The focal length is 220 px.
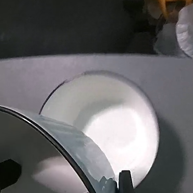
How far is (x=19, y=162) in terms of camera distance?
0.140 m

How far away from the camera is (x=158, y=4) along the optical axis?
27.28 inches

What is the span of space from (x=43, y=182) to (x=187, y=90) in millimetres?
168

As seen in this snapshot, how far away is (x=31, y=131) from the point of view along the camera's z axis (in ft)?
0.448

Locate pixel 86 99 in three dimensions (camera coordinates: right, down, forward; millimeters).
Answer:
(-9, 2, 202)

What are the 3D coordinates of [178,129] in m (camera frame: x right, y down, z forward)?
(0.085, 0.033, 0.212)

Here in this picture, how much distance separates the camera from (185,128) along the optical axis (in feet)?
0.689

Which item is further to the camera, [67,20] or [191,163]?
[67,20]

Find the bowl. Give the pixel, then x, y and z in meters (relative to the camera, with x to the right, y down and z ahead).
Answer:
[47, 162], at (-0.033, 0.043, 0.138)

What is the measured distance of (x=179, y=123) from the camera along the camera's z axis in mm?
213

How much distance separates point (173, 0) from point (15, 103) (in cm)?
64.7

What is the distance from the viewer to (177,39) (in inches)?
24.25

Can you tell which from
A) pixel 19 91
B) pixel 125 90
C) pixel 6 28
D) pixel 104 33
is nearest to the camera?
pixel 125 90

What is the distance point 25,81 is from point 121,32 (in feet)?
0.972

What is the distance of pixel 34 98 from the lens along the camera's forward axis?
10.38 inches

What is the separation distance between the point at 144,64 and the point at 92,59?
60mm

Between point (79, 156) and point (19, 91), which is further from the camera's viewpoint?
point (19, 91)

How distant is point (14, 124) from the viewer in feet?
0.437
